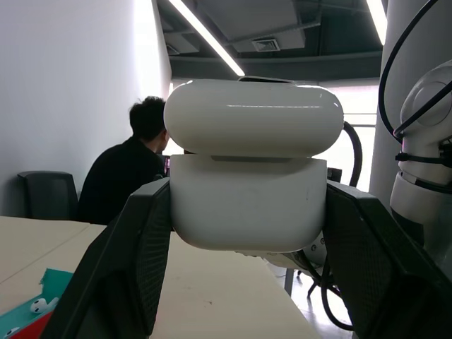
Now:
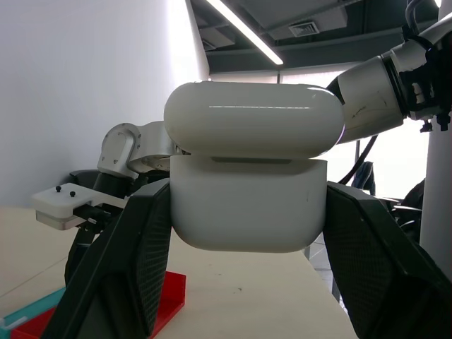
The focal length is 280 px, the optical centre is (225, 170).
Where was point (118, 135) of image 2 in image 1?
moved
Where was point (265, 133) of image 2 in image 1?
moved
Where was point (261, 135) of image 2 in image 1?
moved
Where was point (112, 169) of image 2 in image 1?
moved
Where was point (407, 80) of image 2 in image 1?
moved
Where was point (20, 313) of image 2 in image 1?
out of view
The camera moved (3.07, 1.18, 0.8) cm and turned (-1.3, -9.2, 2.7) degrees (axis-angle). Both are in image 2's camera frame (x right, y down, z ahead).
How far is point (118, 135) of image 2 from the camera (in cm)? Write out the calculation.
Match in image 1: it moved, so can't triangulate
Estimated depth: about 32.7 cm
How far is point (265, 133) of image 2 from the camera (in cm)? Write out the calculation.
Match in image 1: it moved, so can't triangulate
Estimated depth: about 7.3 cm
